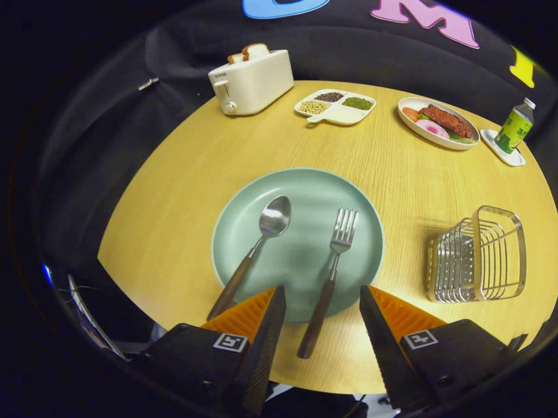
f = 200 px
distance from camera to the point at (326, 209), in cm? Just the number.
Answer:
24.1
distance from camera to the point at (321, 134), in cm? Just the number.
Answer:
33.5
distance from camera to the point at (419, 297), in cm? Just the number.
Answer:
15.7
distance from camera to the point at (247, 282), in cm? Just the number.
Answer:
21.5
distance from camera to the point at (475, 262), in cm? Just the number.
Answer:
8.9
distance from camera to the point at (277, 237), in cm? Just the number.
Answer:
23.8
